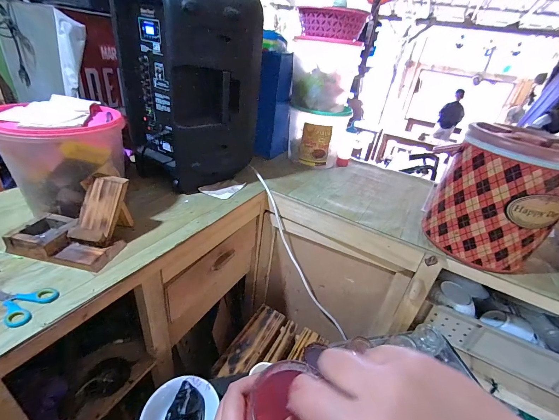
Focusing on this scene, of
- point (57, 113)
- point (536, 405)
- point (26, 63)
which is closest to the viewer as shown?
point (57, 113)

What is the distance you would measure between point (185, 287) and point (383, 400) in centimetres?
69.2

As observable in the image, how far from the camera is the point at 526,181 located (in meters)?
0.589

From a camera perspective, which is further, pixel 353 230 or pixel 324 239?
pixel 324 239

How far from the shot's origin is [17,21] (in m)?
0.963

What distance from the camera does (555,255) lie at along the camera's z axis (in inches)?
31.43

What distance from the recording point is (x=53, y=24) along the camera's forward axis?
2.973 ft

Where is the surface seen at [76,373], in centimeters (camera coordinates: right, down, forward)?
(-47.9, 38.3, 65.2)

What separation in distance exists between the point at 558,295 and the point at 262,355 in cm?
80.8

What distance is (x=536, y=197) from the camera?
0.594 metres

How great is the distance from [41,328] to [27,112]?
47.4 cm

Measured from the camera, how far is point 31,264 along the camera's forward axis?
55.9 cm

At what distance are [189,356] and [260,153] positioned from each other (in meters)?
0.791

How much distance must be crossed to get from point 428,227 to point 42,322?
906mm

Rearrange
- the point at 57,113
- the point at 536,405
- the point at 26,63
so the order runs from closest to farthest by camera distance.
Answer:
the point at 57,113 → the point at 536,405 → the point at 26,63

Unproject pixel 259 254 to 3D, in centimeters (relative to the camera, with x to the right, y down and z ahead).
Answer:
(-8.0, 17.6, 108.8)

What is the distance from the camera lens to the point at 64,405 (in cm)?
60.6

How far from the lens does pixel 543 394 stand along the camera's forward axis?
0.793 meters

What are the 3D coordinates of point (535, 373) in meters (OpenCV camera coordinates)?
(0.740, 0.471, 0.803)

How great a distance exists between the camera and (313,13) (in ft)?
2.957

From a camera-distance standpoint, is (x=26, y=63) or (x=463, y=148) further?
(x=26, y=63)

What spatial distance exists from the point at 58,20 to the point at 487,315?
165.9 cm
